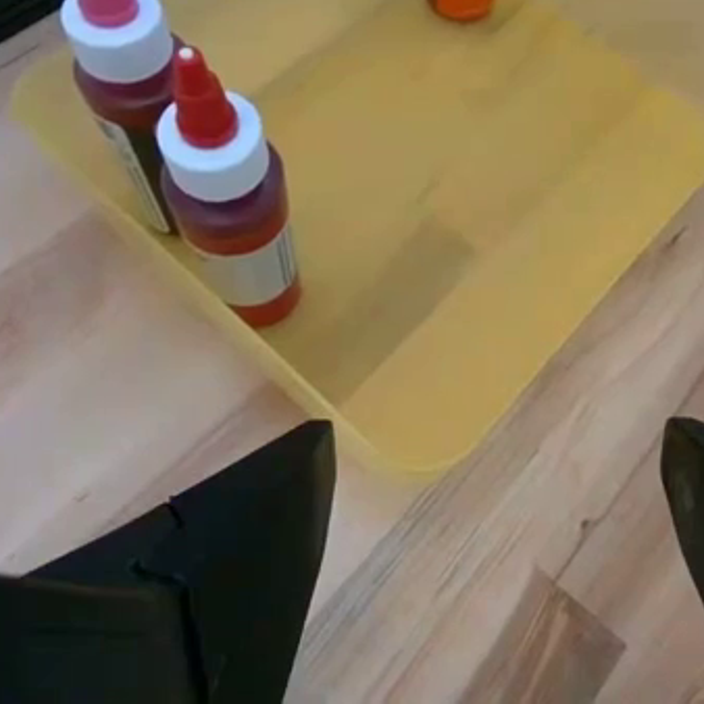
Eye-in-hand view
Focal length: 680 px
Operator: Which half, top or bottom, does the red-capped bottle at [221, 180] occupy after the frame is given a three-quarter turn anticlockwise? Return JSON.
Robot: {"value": "top"}
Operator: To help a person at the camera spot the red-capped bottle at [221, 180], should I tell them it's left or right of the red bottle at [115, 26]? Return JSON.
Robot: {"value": "right"}
